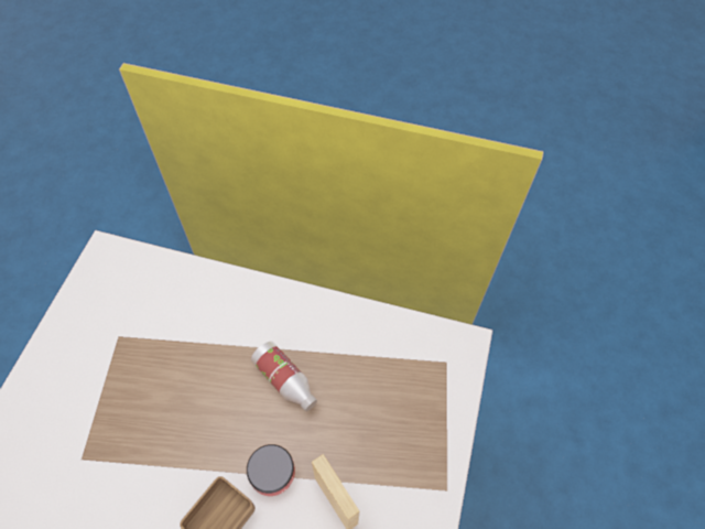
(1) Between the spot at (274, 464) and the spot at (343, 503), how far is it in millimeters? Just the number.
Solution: 180
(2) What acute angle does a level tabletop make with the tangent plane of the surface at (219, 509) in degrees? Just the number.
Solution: 0
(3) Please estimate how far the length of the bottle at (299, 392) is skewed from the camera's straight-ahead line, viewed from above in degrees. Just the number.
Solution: 44
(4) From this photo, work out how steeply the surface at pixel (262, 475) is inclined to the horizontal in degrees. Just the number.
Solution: 0
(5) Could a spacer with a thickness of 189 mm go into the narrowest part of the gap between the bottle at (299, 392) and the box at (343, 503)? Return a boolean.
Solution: false
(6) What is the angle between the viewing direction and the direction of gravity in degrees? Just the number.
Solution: 31
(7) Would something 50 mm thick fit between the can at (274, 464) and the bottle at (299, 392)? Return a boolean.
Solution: true
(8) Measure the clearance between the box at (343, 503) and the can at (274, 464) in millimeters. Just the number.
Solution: 37
